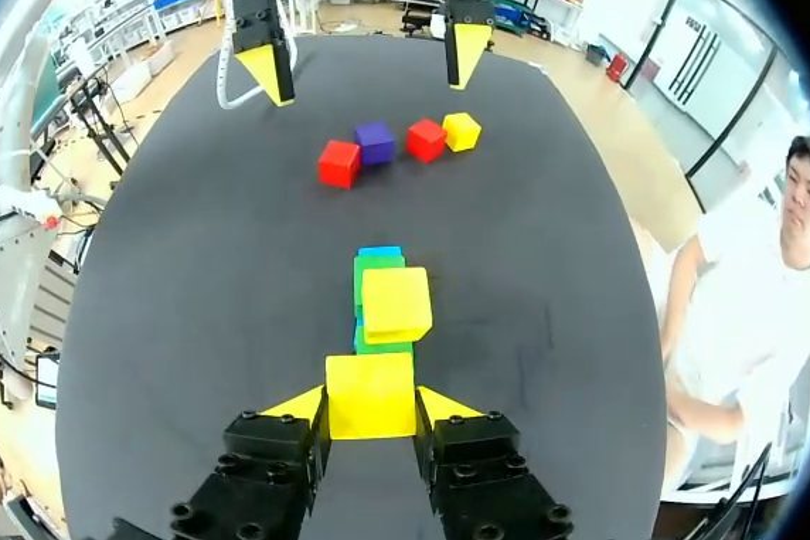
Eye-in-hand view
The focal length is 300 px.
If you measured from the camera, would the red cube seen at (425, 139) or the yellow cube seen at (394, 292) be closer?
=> the yellow cube
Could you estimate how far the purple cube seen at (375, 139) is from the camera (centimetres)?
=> roughly 25.7 cm
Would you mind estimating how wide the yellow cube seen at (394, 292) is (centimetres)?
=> roughly 3.0 cm
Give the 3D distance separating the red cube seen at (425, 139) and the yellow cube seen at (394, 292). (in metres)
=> roughly 0.195 m
